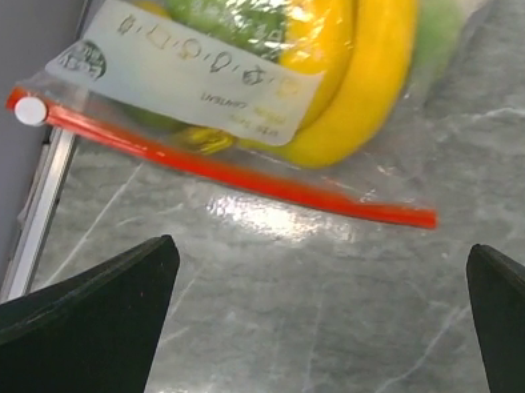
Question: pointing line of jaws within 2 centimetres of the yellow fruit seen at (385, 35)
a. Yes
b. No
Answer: b

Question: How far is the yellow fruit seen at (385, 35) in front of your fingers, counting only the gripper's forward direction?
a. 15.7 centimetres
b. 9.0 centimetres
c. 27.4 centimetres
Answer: a

